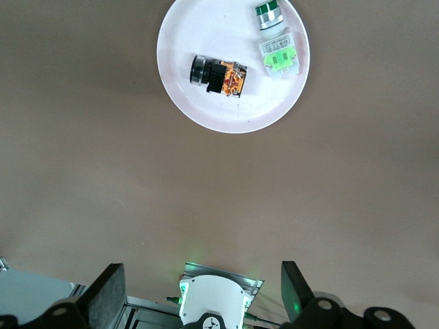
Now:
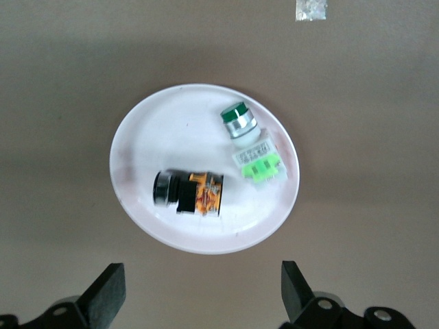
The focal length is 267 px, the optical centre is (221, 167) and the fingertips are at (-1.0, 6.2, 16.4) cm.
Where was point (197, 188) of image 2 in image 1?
[226, 71]
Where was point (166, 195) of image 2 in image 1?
[200, 74]
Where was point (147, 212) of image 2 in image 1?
[179, 92]
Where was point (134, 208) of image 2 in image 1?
[170, 87]
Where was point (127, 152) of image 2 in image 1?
[171, 35]
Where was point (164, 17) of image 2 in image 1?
out of view
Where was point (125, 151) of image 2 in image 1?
[170, 34]
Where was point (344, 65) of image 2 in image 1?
out of view
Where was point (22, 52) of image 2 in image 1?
out of view
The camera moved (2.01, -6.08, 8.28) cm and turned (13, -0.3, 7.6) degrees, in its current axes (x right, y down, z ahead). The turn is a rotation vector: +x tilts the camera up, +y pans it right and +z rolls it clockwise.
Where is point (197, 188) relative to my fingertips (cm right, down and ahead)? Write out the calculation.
Match in image 1: (226, 71)
Lens distortion: small
Corrected for the turn = (226, 71) rotated by (-13, 0.3, -7.6) degrees = (219, 135)
Disparity in y = 135 - 188 = -53 px
Pixels from centre = 135 - 167 = -32 px
Depth = (focal length · move down - pixels from centre · move ahead) / disparity = (267 · (-6.08) - (-32) · 8.28) / (-53) = (-1623.36 - (-264.96)) / (-53) = -1358.4 / (-53) = 25.6 cm
Right of the camera = (x - centre x) · depth / focal length = (197 - 221) · 25.6 / 267 = -2.3 cm
Down from the camera = (y - centre y) · depth / focal length = (188 - 167) · 25.6 / 267 = 2.0 cm
From the fingertips = (right, down, depth) - fingertips = (-2.3, 2.0, 25.6) - (-1.0, 6.2, 16.4) = (-1.3, -4.2, 9.2) cm
Between the fingers? no
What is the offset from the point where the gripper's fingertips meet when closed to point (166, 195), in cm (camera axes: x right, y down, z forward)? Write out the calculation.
Match in image 1: (200, 74)
Lens distortion: small
Corrected for the turn = (200, 74) rotated by (-13, 0.3, -7.6) degrees = (195, 141)
Disparity in y = 141 - 195 = -54 px
Pixels from centre = 141 - 167 = -26 px
Depth = (focal length · move down - pixels from centre · move ahead) / disparity = (267 · (-6.08) - (-26) · 8.28) / (-54) = (-1623.36 - (-215.28)) / (-54) = -1408.08 / (-54) = 26.1 cm
Right of the camera = (x - centre x) · depth / focal length = (166 - 221) · 26.1 / 267 = -5.4 cm
Down from the camera = (y - centre y) · depth / focal length = (195 - 167) · 26.1 / 267 = 2.7 cm
From the fingertips = (right, down, depth) - fingertips = (-5.4, 2.7, 26.1) - (-1.0, 6.2, 16.4) = (-4.4, -3.5, 9.7) cm
Between the fingers? no
